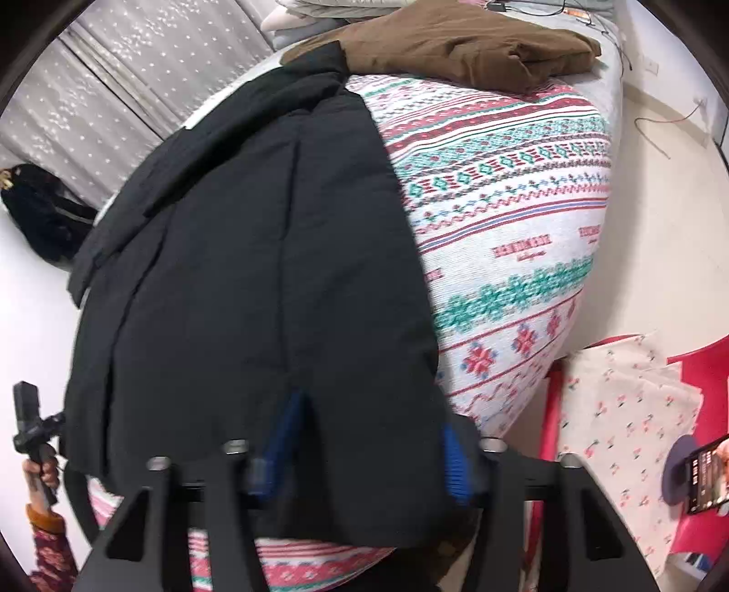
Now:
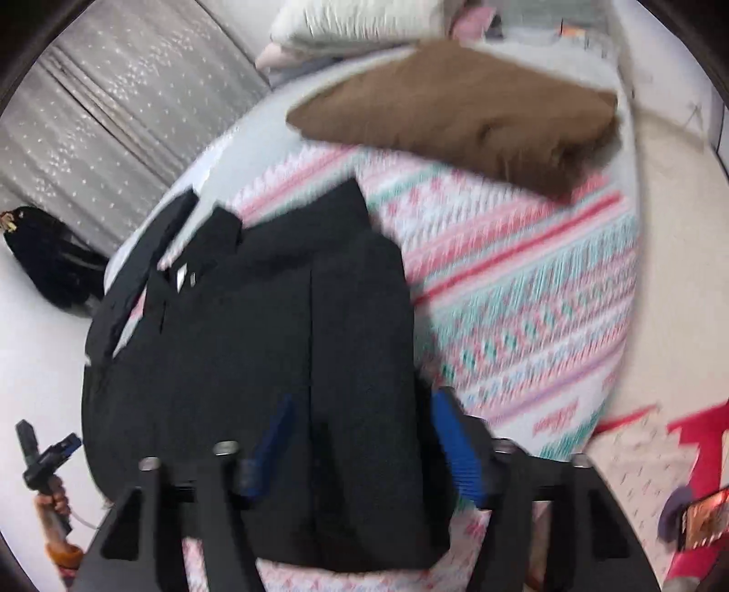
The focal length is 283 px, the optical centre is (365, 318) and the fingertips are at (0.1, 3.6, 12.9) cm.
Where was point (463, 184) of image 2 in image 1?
[429, 87]
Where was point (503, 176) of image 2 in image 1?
[468, 81]
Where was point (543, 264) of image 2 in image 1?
[501, 131]
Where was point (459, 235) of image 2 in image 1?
[421, 112]
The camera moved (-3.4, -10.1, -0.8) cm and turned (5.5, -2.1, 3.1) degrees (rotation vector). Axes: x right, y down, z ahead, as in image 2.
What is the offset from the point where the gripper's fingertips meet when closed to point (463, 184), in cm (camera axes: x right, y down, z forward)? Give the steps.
In image 1: (429, 87)
Lens distortion: too large to triangulate
Depth by eye ~ 26.4 cm
Right of the camera ~ 10.4 cm
Down from the camera ~ -14.3 cm
Offset = (right, down, depth) - fingertips = (10.4, -14.3, 26.4) - (0.1, 3.6, 12.9) = (10.3, -17.9, 13.5) cm
Is that point where the fingertips would close? no
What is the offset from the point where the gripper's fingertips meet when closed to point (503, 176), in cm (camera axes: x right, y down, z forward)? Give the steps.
In image 1: (468, 81)
Lens distortion: too large to triangulate
Depth by eye ~ 23.6 cm
Right of the camera ~ 14.0 cm
Down from the camera ~ -14.5 cm
Offset = (right, down, depth) - fingertips = (14.0, -14.5, 23.6) - (0.1, 3.6, 12.9) = (13.9, -18.1, 10.7) cm
Is that point where the fingertips would close? no
